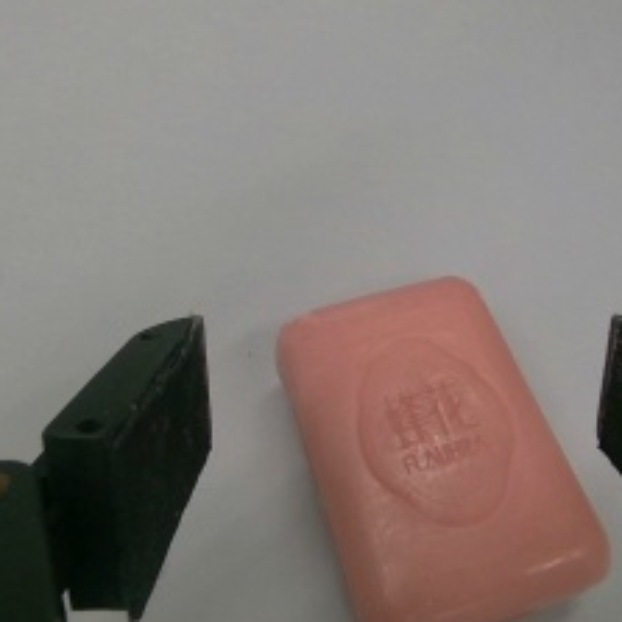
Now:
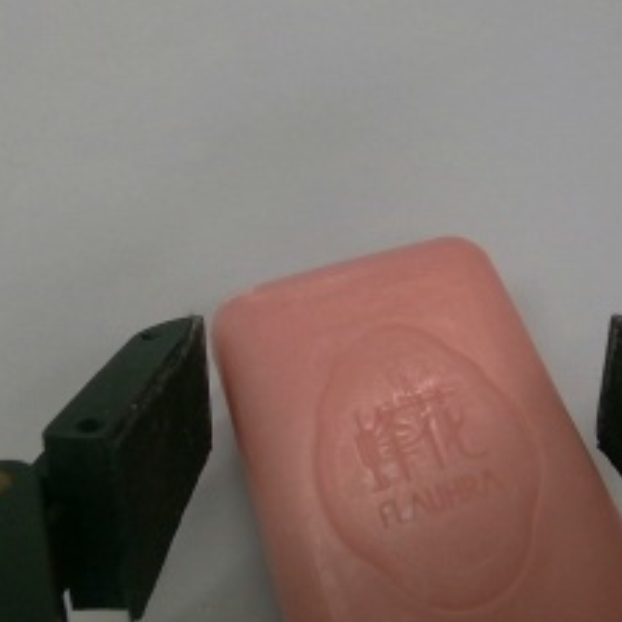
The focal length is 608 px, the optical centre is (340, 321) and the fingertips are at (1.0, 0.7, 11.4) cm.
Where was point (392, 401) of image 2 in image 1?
[410, 390]
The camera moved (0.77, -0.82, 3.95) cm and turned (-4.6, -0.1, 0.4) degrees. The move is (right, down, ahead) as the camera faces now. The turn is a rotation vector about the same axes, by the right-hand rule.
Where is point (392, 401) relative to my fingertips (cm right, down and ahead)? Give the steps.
Match in image 1: (410, 390)
Lens distortion: small
With the camera's turn undone = (410, 390) rotated by (4.6, 0.1, -0.4) degrees = (411, 340)
Disparity in y = 340 - 401 = -61 px
Pixels from centre = 340 - 321 = 19 px
Depth = (focal length · move down - pixels from centre · move ahead) / disparity = (608 · (-0.82) - 19 · 3.95) / (-61) = (-498.56 - 75.05) / (-61) = -573.61 / (-61) = 9.4 cm
Right of the camera = (x - centre x) · depth / focal length = (392 - 340) · 9.4 / 608 = 0.8 cm
Down from the camera = (y - centre y) · depth / focal length = (401 - 321) · 9.4 / 608 = 1.2 cm
From the fingertips = (right, down, depth) - fingertips = (0.8, 1.2, 9.4) - (1.0, 0.7, 11.4) = (-0.2, 0.5, -2.0) cm
Is that point where the fingertips would close? yes
